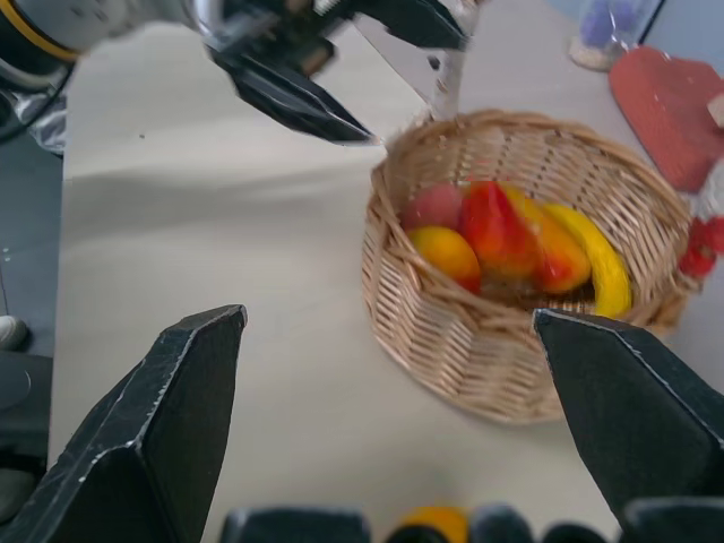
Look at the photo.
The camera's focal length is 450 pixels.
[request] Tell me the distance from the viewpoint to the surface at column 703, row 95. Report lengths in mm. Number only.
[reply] 515
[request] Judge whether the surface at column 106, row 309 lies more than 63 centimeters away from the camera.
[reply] no
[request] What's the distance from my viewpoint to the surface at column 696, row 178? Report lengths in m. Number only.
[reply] 0.436
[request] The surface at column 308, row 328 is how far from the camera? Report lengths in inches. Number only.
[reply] 12.3
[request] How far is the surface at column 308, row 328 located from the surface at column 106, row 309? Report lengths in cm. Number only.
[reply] 14.3
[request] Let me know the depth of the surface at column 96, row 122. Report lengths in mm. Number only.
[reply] 454
